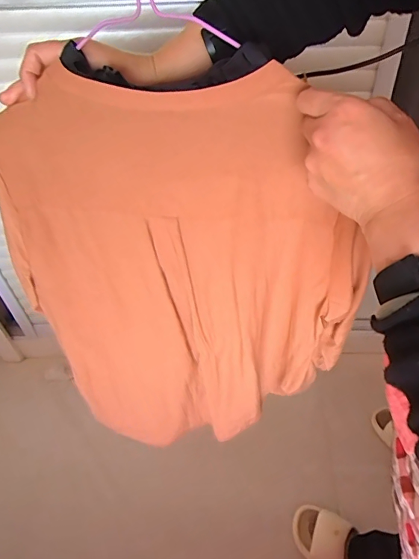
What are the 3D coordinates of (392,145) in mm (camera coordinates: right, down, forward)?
(124, -91, 278)

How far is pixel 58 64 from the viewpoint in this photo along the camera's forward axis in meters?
0.371

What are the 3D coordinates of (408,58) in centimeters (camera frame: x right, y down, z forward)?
(37.2, -41.4, 75.8)

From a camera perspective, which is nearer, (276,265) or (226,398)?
(276,265)

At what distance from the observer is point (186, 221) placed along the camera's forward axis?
0.445 meters

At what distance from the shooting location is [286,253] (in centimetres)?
46.1

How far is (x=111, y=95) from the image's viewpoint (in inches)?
14.48

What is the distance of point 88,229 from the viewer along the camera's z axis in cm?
48.1

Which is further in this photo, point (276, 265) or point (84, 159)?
point (276, 265)

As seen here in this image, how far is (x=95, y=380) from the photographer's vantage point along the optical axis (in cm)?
66.4

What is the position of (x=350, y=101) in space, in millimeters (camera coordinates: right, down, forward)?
(98, -123, 285)

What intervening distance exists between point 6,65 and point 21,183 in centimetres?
46.8

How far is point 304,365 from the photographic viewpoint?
25.75 inches

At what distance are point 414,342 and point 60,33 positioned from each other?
788 mm

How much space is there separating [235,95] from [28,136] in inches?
8.01

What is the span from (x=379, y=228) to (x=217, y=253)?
0.708 ft

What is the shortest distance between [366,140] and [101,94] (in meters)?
0.230

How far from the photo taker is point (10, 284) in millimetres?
1225

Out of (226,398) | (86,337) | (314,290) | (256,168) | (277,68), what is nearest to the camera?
(277,68)

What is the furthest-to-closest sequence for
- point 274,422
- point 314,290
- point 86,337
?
point 274,422 → point 86,337 → point 314,290

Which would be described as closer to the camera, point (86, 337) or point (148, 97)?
point (148, 97)

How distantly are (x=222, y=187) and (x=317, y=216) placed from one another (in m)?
0.101

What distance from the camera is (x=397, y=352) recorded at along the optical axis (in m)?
0.246
